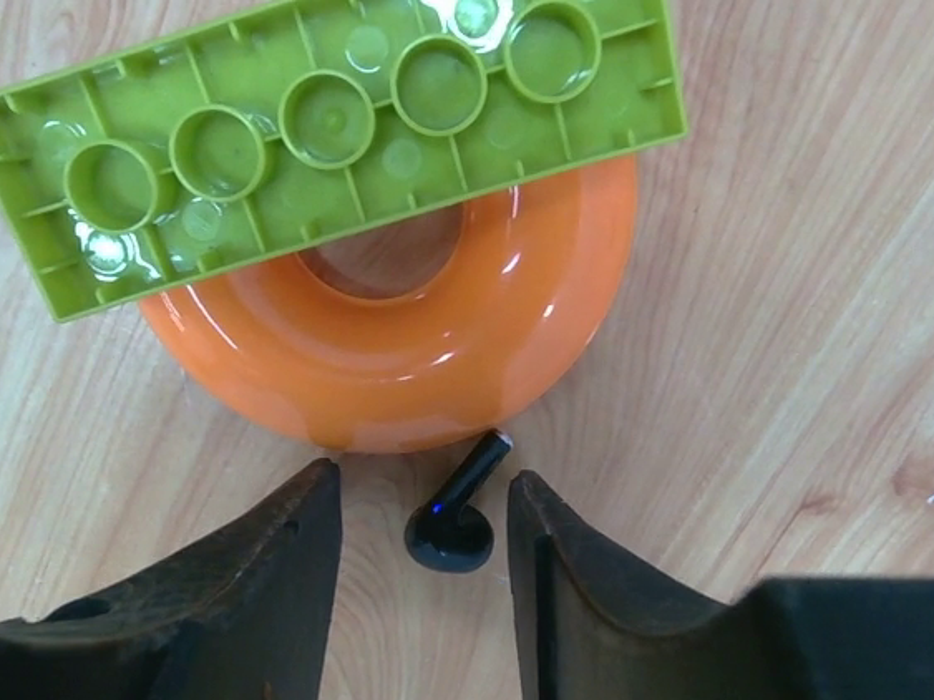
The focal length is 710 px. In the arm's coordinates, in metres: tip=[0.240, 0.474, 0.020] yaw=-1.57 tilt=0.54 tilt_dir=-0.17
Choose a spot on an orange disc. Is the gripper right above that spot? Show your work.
Orange disc: at (362, 374)
Spot straight below the gripper: (421, 474)
Error right in the image ≈ -0.011 m
Error up in the image ≈ 0.028 m
Image right, in the arm's axes = (cos(yaw), sin(yaw)) = (cos(-1.57), sin(-1.57)) = (0.001, -1.000)
Image up, in the arm's axes = (-sin(yaw), cos(yaw)) = (1.000, 0.001)
Move = error right × image right + error up × image up = -0.011 × (0.001, -1.000) + 0.028 × (1.000, 0.001) = (0.028, 0.011) m
Goal = tip + move = (0.240, 0.474) + (0.028, 0.011) = (0.268, 0.485) m
Distance to move = √(0.028² + 0.011²) = 0.030 m
Lined up (within 0.02 m)? 0.030 ≥ 0.02, so no
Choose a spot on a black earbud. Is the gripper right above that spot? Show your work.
Black earbud: at (450, 529)
Spot straight below the gripper: (421, 474)
Error right in the image ≈ 0.005 m
Error up in the image ≈ -0.009 m
Image right, in the arm's axes = (cos(yaw), sin(yaw)) = (cos(-1.57), sin(-1.57)) = (0.001, -1.000)
Image up, in the arm's axes = (-sin(yaw), cos(yaw)) = (1.000, 0.001)
Move = error right × image right + error up × image up = 0.005 × (0.001, -1.000) + (-0.009) × (1.000, 0.001) = (-0.009, -0.005) m
Goal = tip + move = (0.240, 0.474) + (-0.009, -0.005) = (0.231, 0.469) m
Distance to move = √((-0.009)² + (-0.005)²) = 0.010 m
Lined up (within 0.02 m)? 0.010 < 0.02, so yes
